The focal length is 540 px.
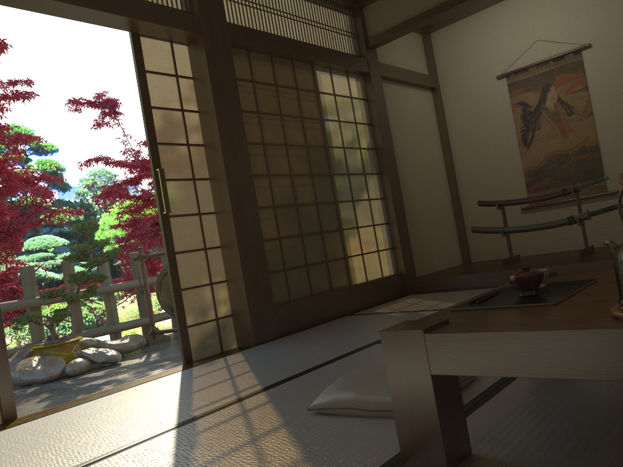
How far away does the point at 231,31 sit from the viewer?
4.03 m

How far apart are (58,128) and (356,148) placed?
21.2ft

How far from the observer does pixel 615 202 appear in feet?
17.3

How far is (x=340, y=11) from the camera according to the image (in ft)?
17.3

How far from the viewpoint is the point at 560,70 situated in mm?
5491

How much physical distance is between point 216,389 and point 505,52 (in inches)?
195

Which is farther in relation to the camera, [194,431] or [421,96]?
[421,96]

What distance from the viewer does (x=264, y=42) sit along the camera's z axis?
4283 millimetres

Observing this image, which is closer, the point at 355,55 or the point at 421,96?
the point at 355,55

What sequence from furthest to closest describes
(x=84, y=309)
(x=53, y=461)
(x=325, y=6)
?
(x=84, y=309)
(x=325, y=6)
(x=53, y=461)

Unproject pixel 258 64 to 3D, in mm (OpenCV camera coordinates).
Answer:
(-426, -1351, 4317)

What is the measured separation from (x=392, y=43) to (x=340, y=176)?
1.95m

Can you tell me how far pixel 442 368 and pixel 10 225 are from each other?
5.57 meters

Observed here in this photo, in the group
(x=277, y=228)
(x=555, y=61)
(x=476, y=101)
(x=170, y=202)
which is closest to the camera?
(x=170, y=202)

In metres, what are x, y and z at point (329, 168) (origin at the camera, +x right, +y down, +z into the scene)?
(0.16, -0.57, 4.79)

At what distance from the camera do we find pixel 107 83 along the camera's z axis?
9.87 metres

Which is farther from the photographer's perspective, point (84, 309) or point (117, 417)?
point (84, 309)

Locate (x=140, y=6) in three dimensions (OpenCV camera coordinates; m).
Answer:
(-1.10, -1.46, 3.47)

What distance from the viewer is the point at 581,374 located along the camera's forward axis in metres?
1.07

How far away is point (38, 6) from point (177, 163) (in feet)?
4.01

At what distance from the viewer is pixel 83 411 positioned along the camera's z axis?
262cm

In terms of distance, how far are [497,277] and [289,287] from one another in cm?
185

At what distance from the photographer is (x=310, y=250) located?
445 centimetres
